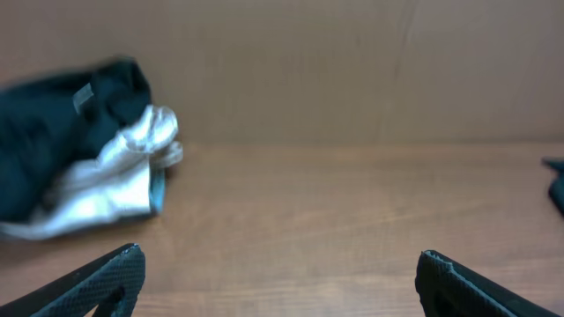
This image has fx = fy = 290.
Is the black garment at column 59, row 121 still farther away than 20 centimetres along the line the tool tip is pointing? Return a boolean. -> true
Is the small label within a radius of 70 centimetres around the gripper fingertips? Return a boolean. -> true
How far to the side of the end effector does the black garment at column 59, row 121 lie, in centimetres? -> 25.4 left
